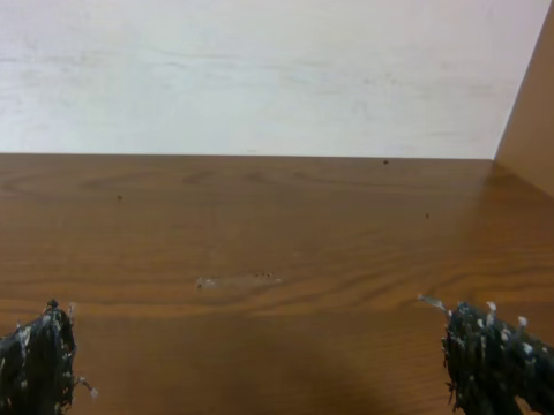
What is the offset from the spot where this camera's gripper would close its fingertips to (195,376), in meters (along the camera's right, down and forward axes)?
(-0.053, 0.089, 0.174)

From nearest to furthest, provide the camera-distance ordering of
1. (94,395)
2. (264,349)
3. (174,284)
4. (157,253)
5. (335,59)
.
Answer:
1. (94,395)
2. (264,349)
3. (174,284)
4. (157,253)
5. (335,59)

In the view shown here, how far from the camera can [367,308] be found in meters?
0.349

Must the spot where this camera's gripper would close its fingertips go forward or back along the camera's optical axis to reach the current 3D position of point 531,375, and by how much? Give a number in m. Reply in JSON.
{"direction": "back", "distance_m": 0.026}

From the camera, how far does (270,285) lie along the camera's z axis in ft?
1.181

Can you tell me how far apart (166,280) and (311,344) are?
0.145 meters

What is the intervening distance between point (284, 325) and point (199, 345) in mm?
74

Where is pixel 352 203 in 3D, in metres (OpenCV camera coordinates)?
(0.102, -0.006, 0.517)

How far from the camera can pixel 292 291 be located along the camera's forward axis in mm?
357

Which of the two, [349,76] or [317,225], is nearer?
[317,225]

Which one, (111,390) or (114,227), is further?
(114,227)

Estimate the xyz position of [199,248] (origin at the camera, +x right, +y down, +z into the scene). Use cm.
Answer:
(-8.4, 4.4, 39.7)

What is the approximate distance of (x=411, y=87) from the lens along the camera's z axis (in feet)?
1.999

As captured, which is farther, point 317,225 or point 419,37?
point 419,37

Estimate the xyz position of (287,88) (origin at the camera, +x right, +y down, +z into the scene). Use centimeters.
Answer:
(1.6, -18.3, 57.4)

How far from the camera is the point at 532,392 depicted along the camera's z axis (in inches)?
2.64

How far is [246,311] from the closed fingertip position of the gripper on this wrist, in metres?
0.240

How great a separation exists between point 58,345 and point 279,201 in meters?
0.421

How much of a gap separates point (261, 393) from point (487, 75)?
2.002 ft

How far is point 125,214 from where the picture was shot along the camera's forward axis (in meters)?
0.436

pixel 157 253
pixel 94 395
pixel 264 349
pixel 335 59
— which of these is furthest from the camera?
pixel 335 59

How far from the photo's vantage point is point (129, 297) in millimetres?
326

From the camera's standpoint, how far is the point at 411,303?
360 millimetres

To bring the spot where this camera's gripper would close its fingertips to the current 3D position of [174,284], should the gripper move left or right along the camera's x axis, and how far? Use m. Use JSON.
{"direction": "left", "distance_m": 0.090}

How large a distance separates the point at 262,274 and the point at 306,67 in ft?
1.123

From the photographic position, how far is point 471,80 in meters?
0.623

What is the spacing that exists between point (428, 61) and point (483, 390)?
61.0cm
